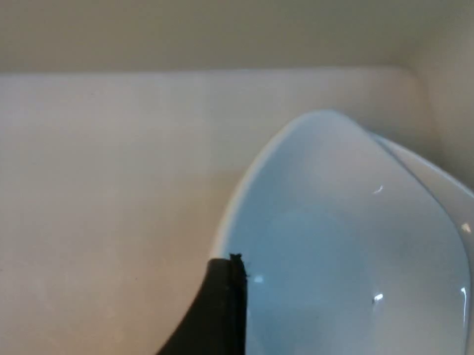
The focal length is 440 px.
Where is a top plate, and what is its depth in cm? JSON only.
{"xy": [345, 237], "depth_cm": 21.6}
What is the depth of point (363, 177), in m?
0.213
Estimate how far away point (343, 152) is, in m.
0.211
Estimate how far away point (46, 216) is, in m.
0.225
